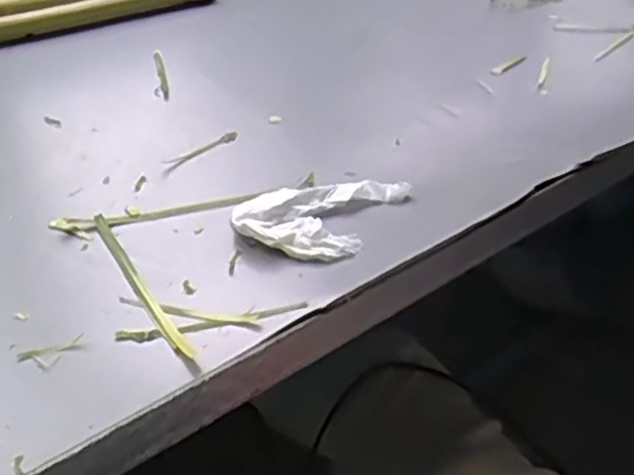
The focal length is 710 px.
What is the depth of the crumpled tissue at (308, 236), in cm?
36.6
